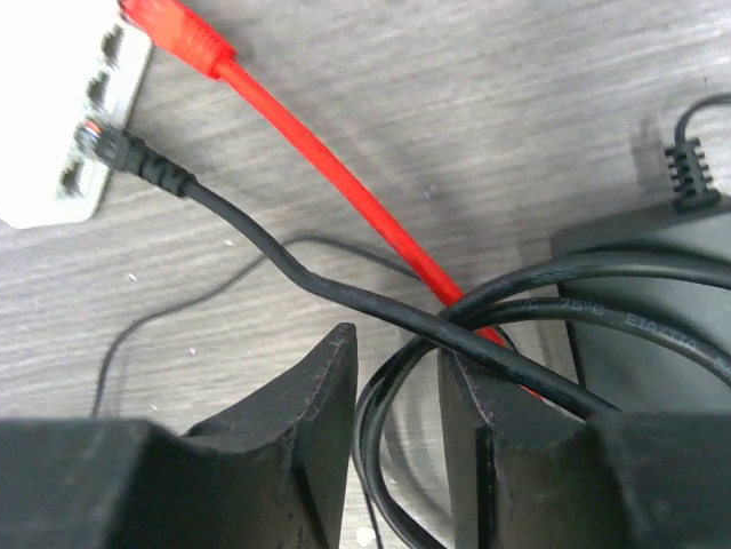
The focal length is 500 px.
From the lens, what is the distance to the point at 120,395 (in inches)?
8.10

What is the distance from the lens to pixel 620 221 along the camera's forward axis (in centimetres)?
11.6

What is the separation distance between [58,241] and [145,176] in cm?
6.1

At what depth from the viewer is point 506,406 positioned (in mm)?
84

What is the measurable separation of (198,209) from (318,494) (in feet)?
0.413

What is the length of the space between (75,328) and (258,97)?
12.7 centimetres

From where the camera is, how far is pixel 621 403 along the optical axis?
11.6 centimetres

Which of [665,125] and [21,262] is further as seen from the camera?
[21,262]

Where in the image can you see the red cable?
(369, 209)

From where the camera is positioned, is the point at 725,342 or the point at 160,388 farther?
the point at 160,388

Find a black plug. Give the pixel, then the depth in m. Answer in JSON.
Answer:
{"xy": [112, 143], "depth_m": 0.165}

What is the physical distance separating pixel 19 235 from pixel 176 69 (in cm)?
9.6

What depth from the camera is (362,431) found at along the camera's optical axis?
0.512 feet

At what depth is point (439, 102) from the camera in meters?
0.144

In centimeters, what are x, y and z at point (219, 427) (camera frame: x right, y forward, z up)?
(-2.2, 7.7, -2.3)

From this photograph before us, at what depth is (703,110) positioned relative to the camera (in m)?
0.124

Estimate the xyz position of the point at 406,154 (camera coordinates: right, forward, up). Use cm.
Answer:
(1.3, 15.0, 3.6)

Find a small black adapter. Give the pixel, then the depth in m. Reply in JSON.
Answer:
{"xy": [672, 297], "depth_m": 0.107}

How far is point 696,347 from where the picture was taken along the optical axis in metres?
0.105

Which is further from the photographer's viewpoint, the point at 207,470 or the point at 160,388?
the point at 160,388
